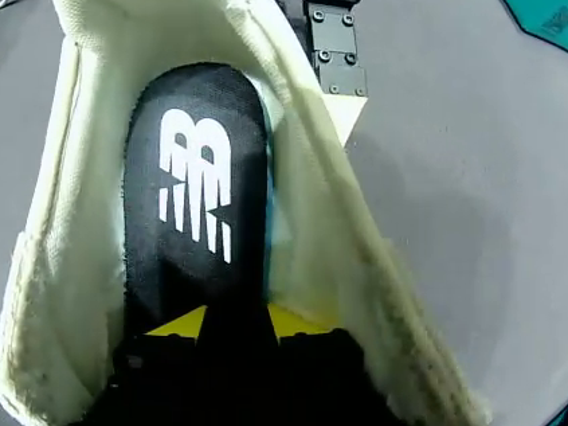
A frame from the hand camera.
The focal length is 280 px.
* **point <4, 210> z-depth:** 13.7 centimetres
* **depth to point <442, 329>:** 13.8 centimetres
* **point <4, 210> distance from point <430, 231>:** 28.9 centimetres
